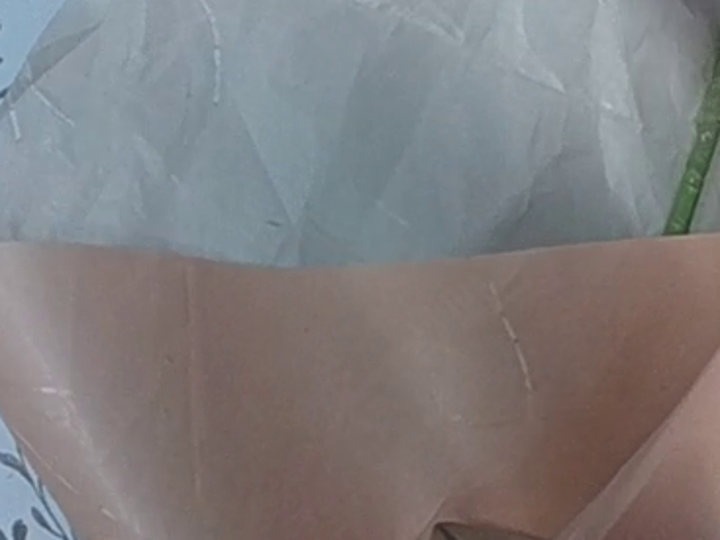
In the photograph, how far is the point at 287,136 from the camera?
0.125 meters

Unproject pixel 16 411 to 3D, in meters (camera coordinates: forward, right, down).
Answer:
(0.102, -0.059, 0.023)

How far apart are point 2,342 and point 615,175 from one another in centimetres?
12.3

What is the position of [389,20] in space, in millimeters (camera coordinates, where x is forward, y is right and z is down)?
(137, 5, -53)

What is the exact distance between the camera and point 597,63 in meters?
0.141

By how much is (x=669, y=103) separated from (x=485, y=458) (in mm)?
93

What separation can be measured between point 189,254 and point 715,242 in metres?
0.103

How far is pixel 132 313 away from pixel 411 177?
5.6 centimetres

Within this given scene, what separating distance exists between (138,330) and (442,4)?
94 mm

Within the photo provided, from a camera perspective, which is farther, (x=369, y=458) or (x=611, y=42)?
(x=611, y=42)

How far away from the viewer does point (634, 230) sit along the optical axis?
0.128m

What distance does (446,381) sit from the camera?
112 mm

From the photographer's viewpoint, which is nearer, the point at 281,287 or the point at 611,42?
the point at 281,287

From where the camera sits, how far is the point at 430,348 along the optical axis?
0.371 feet

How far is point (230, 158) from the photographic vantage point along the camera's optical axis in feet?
0.401

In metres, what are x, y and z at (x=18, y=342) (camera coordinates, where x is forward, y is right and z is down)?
(0.106, -0.060, 0.012)

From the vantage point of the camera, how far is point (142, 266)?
11.2 cm

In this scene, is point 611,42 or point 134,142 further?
point 611,42

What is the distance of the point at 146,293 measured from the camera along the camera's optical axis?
10.8cm

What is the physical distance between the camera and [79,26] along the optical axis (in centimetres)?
12.6

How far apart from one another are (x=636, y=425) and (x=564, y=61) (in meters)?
0.081
